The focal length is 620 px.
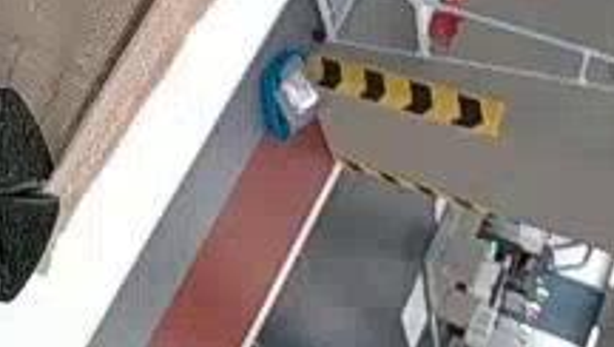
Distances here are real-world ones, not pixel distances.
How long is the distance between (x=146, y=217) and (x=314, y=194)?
2684 mm

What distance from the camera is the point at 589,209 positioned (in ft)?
8.062

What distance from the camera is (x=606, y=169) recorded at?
2.188m

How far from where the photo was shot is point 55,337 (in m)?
0.442

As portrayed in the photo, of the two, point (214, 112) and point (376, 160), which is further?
point (376, 160)

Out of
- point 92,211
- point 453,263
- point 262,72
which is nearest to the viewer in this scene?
point 92,211

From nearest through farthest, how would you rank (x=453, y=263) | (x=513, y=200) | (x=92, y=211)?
(x=92, y=211)
(x=513, y=200)
(x=453, y=263)

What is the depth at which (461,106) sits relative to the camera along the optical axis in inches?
90.37

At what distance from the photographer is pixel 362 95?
246.4 centimetres

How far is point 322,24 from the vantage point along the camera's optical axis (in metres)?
2.549

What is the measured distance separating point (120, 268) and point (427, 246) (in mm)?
6421

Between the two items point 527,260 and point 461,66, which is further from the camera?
point 527,260

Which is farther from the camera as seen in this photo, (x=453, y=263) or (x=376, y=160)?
(x=453, y=263)

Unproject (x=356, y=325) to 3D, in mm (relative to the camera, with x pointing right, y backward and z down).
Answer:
(390, -4987, 1228)

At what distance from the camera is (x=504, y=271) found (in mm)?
10176

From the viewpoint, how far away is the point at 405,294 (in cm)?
643.8

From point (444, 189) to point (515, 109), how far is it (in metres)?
0.716

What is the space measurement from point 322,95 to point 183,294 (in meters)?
1.012

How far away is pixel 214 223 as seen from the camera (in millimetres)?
2323

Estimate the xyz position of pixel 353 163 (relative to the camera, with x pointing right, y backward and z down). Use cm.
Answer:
(22.5, -310.7, -4.8)

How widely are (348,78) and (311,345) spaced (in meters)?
2.171

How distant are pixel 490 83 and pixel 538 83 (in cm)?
16.1

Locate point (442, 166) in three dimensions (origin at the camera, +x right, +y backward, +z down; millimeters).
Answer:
(572, -2700, -29)
